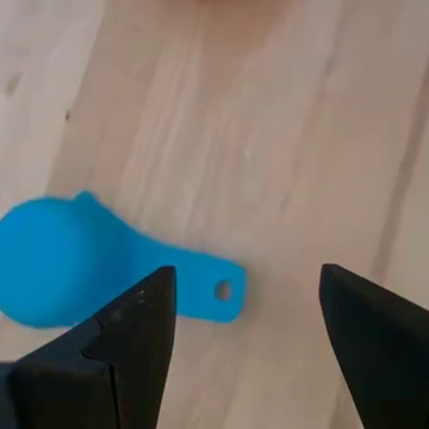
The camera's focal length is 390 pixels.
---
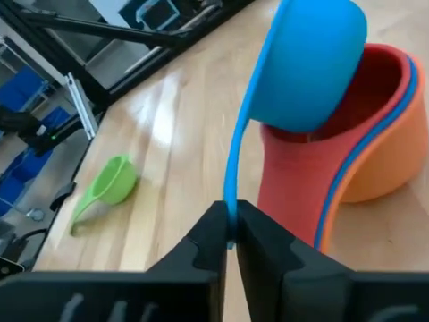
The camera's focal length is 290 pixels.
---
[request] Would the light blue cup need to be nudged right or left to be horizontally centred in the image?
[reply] left
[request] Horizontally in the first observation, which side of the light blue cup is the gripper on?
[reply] right
